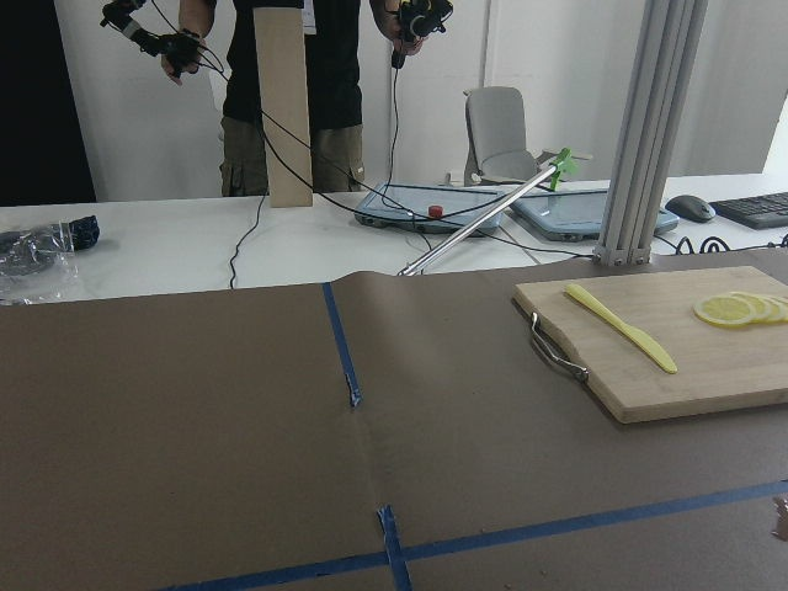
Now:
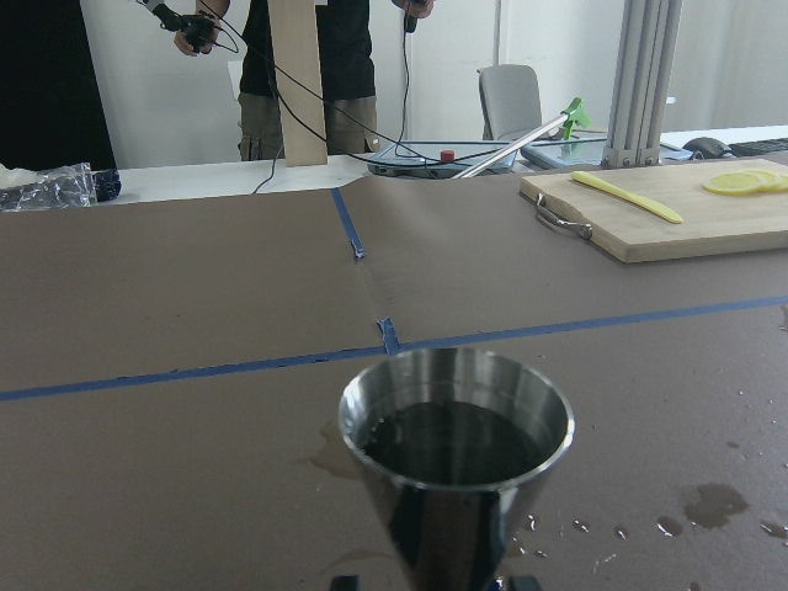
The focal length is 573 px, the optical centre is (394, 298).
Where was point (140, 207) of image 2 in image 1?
[123, 306]
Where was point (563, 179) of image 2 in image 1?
[557, 290]
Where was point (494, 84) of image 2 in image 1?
[480, 109]
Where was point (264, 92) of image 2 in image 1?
[248, 120]
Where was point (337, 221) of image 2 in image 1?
[331, 338]
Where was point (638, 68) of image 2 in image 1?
[635, 175]
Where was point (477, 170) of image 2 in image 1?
[466, 233]
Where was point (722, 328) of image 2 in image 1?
[717, 531]
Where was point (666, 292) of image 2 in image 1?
[663, 472]
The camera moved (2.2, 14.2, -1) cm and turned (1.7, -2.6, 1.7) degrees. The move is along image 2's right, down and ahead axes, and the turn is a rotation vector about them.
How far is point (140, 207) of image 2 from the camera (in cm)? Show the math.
Match in image 1: (123, 306)
Lens distortion: small
Without the rotation = (123, 306) rotated by (-1.7, 2.6, -1.7) degrees = (155, 330)
Shift in y = 330 − 207 = 123 px
Pixels from centre = 330 − 298 = 32 px
Depth = (focal length × move down − pixels from centre × move ahead) ÷ shift = (573 × 14.2 − 32 × (-1)) ÷ 123 = (8136.6 − (-32)) ÷ 123 = 8168.6 ÷ 123 = 66.4 cm
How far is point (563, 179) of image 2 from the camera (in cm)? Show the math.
Match in image 1: (557, 290)
Lens distortion: small
Without the rotation = (557, 290) rotated by (-1.7, 2.6, -1.7) degrees = (585, 302)
Shift in y = 302 − 179 = 123 px
Pixels from centre = 302 − 298 = 4 px
Depth = (focal length × move down − pixels from centre × move ahead) ÷ shift = (573 × 14.2 − 4 × (-1)) ÷ 123 = (8136.6 − (-4)) ÷ 123 = 8140.6 ÷ 123 = 66.2 cm
